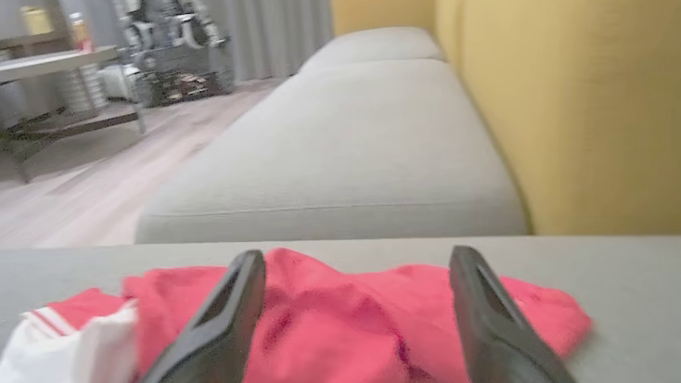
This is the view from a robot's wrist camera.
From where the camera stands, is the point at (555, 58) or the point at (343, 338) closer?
The point at (343, 338).

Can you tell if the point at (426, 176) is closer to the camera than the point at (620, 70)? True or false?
False.

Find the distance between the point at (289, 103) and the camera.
103.1 cm.

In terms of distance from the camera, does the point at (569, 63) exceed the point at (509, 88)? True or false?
False.

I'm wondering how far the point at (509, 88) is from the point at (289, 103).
48.0 cm.

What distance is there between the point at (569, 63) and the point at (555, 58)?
3.2 cm.

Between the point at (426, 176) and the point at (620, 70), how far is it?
25.4 cm.

